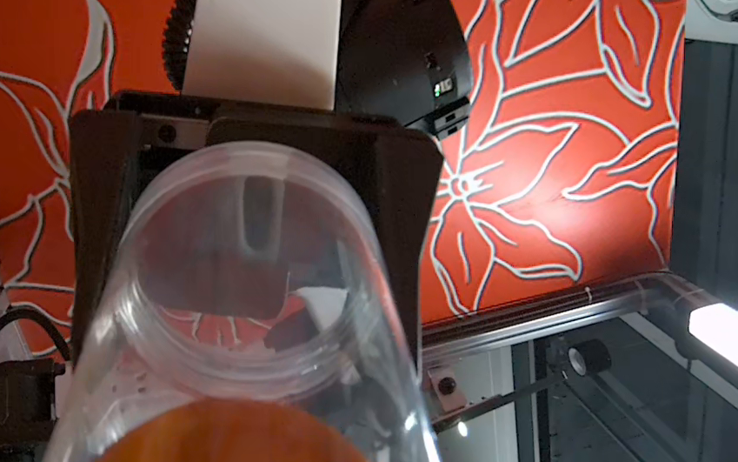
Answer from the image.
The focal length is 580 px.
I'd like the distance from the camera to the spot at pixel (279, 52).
19.0 cm
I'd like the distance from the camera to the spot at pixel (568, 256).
94.8 cm
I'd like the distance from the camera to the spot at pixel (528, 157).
86.6 cm
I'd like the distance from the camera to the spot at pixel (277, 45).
18.8 cm
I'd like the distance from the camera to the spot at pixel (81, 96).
66.0 cm
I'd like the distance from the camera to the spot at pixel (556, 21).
80.5 cm
